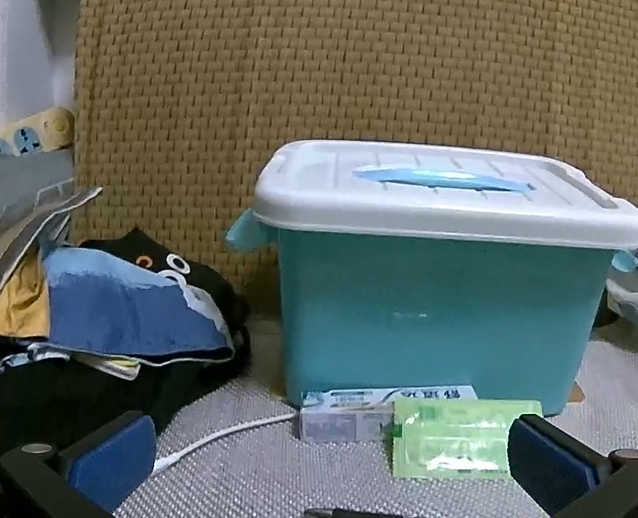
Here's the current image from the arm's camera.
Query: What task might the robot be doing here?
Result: Possibly tidying or sorting household items
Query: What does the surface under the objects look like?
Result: A grey, textured fabric-like surface
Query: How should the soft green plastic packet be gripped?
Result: Gently, without squeezing hard
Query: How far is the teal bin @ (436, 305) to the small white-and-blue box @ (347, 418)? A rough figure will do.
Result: 4 in.
